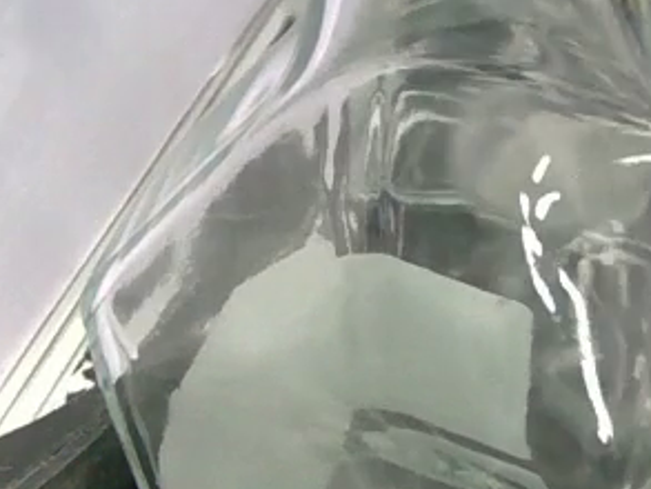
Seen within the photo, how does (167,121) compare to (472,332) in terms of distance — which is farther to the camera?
(167,121)

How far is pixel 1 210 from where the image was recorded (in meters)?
0.46

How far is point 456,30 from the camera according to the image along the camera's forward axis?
0.09m

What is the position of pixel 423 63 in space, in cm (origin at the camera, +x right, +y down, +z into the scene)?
(1.0, -1.8, 9.4)

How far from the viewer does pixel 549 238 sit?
8.9 centimetres

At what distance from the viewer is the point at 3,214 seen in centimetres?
46.4

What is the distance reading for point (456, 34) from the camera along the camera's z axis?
0.09 meters

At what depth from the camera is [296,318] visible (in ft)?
0.30

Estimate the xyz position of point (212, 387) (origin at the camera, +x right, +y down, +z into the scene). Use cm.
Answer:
(-1.0, 1.4, 9.5)

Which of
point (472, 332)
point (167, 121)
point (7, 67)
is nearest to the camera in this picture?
point (472, 332)

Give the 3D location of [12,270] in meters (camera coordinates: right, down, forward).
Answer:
(-0.143, 0.012, 0.474)

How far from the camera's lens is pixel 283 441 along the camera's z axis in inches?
3.72

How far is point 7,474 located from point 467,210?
52 mm

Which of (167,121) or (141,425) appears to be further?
(167,121)

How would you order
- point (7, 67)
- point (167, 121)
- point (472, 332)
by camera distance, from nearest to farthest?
point (472, 332) → point (7, 67) → point (167, 121)

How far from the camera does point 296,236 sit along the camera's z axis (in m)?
0.10

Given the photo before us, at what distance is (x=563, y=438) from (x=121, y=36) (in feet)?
1.47

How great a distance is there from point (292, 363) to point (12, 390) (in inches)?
15.59

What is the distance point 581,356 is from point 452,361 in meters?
0.01

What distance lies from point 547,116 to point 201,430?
0.150 feet

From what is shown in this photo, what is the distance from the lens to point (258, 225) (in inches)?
3.80

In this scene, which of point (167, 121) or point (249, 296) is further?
point (167, 121)
